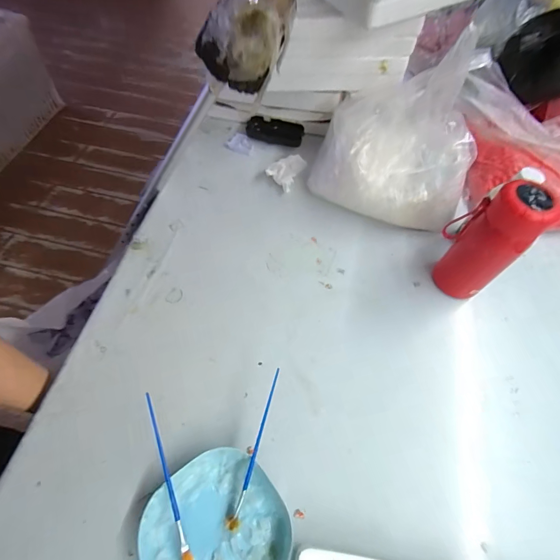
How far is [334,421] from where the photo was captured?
0.414m

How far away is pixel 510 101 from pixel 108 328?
0.724 metres

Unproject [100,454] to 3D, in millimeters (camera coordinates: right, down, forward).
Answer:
(-200, 194, 373)

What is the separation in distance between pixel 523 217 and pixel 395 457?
31.1 cm

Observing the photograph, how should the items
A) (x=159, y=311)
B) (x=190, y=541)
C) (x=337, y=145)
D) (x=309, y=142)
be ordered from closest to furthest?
(x=190, y=541)
(x=159, y=311)
(x=337, y=145)
(x=309, y=142)

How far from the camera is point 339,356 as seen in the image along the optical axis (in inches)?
17.78

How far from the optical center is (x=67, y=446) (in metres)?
0.376

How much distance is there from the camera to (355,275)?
51.4 cm

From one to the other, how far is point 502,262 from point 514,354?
0.136m

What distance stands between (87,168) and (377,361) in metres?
1.813

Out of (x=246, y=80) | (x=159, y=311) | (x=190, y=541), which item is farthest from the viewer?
(x=159, y=311)

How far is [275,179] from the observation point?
59.2cm

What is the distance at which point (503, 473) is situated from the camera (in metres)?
0.396

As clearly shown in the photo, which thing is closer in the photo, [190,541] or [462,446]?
[190,541]

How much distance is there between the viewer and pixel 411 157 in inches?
19.24

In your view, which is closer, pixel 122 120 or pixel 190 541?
pixel 190 541

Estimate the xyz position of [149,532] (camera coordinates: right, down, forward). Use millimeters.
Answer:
(-127, 245, 325)

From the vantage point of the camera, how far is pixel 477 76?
539 mm

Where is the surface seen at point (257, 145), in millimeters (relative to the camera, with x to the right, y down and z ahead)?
(-45, -265, 659)

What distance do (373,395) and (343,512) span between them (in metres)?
0.135

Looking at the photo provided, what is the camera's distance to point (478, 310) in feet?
1.621

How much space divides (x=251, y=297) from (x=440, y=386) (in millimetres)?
285

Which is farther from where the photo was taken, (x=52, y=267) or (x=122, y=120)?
(x=122, y=120)
